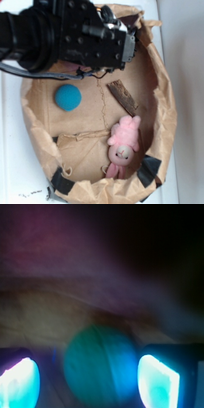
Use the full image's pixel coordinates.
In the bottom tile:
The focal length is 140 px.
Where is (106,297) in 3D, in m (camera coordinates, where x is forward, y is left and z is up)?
(0.094, -0.003, 0.006)

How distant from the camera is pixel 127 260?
91 millimetres

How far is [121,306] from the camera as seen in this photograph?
0.095 metres

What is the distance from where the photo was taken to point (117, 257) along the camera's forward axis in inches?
3.54

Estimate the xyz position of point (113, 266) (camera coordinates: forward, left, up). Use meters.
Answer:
(0.090, -0.007, 0.025)

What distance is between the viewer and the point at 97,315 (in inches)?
3.65

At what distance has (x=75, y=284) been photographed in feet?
0.300

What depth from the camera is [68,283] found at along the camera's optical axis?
0.091 meters

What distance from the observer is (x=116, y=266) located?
90 millimetres

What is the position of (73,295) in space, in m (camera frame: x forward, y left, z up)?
(0.092, 0.019, 0.007)

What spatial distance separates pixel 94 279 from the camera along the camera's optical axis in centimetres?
9.2

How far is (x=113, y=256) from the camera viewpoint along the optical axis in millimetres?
90
